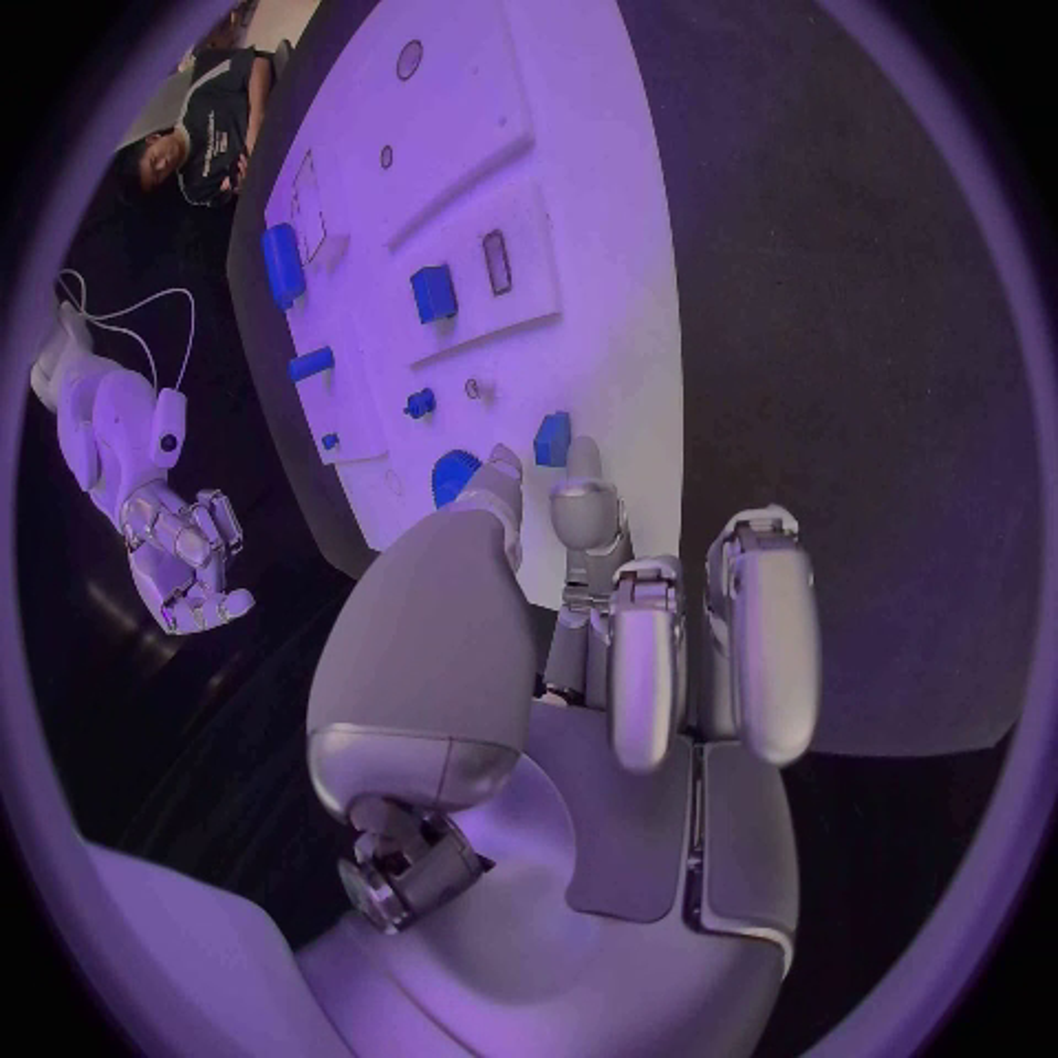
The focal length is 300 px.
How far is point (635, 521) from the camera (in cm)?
16.7
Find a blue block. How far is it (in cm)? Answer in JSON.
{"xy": [435, 298], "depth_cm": 13.3}
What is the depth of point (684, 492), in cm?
14.5
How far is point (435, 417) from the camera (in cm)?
20.4
